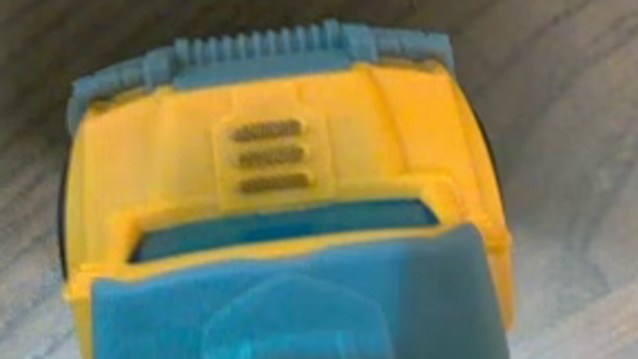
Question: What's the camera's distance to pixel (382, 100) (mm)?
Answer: Around 83 millimeters

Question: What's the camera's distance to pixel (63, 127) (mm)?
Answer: Around 124 millimeters

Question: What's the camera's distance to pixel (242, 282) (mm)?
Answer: Around 70 millimeters

